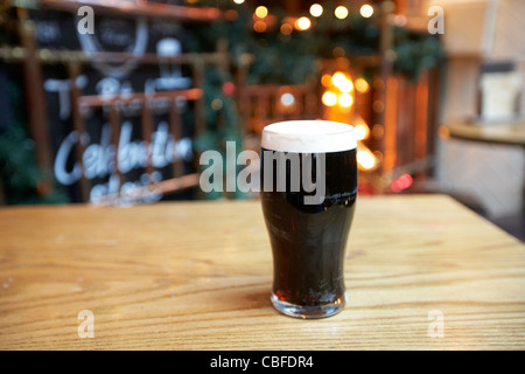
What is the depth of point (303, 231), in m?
0.66
